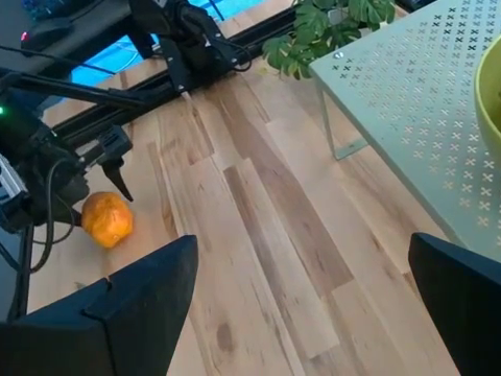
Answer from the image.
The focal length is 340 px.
1. gripper goes 590 millimetres forward, fingertips short of the orange oval fruit at <108, 215>?
A) Yes B) No
B
2. Is the orange oval fruit at <108, 215> placed to the right of the hand?
A) Yes B) No
B
